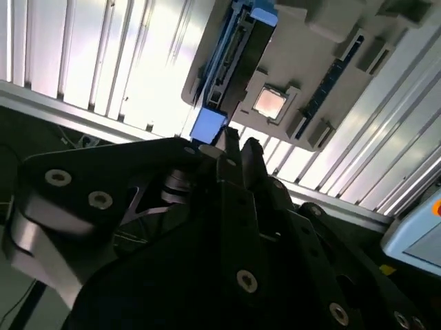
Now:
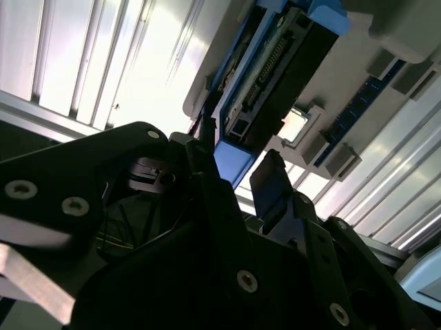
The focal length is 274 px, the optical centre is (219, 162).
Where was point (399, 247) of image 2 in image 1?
[384, 213]
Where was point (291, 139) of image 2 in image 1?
[274, 117]
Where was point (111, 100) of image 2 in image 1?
[121, 94]
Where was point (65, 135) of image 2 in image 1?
[85, 126]
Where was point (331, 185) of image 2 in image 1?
[316, 156]
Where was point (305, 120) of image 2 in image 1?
[284, 100]
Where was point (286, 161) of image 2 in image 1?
[272, 137]
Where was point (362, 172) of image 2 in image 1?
[341, 144]
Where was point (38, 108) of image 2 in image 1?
[63, 104]
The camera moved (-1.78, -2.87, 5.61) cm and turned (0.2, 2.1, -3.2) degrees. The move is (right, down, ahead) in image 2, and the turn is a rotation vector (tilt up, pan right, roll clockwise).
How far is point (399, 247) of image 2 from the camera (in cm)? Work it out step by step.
Same point in image 1: (384, 213)
Lens distortion: small
With the camera's turn undone = (384, 213) rotated by (-0.2, -2.1, 3.2) degrees = (368, 222)
Disparity in x = 368 - 399 = -31 px
Pixels from centre = 368 - 219 = 149 px
Depth = (focal length × move right - pixels from centre × move ahead) / disparity = (274 × (-1.78) - 149 × 5.61) / (-31) = (-487.72 - 835.89) / (-31) = -1323.61 / (-31) = 42.7 cm
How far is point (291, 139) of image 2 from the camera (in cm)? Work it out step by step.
Same point in image 1: (274, 117)
Lens distortion: small
With the camera's turn undone = (274, 117) rotated by (-0.2, -2.1, 3.2) degrees = (266, 121)
Disparity in x = 266 - 291 = -25 px
Pixels from centre = 266 - 219 = 47 px
Depth = (focal length × move right - pixels from centre × move ahead) / disparity = (274 × (-1.78) - 47 × 5.61) / (-25) = (-487.72 - 263.67) / (-25) = -751.39 / (-25) = 30.1 cm
